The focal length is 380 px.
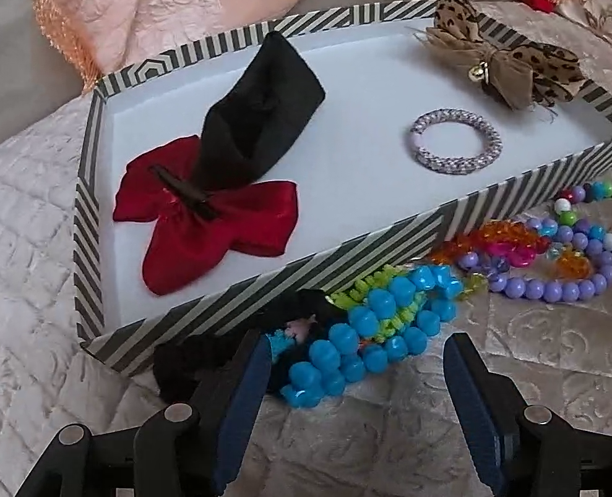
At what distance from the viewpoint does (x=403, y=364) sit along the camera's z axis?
0.453 feet

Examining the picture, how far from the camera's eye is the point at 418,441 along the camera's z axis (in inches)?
4.69

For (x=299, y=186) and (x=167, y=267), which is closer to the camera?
(x=167, y=267)

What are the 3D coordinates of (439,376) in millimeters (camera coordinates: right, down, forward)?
(49, 49, 131)

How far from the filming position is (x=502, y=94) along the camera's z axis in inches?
8.58

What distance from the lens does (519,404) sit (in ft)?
0.24

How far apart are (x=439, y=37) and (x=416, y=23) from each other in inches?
2.90

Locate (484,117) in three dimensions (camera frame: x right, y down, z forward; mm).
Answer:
(117, -88, 224)

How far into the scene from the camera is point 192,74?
0.27m

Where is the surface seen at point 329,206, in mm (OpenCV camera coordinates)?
(11, -20, 186)

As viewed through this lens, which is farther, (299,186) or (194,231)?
(299,186)

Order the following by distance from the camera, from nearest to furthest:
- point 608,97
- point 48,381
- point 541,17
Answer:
point 48,381
point 608,97
point 541,17

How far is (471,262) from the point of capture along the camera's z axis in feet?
0.51

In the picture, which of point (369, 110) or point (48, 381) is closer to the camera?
point (48, 381)

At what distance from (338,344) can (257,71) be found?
0.15 m

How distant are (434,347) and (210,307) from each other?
86mm

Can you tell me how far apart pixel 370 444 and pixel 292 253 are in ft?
0.29

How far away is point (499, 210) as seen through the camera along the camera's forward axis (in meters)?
0.16

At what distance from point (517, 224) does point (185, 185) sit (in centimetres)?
15.7

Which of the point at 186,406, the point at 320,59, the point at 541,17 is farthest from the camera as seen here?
the point at 541,17

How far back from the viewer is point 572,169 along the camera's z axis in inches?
6.27

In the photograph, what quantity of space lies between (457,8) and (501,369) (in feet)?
0.86

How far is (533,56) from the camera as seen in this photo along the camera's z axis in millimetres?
193
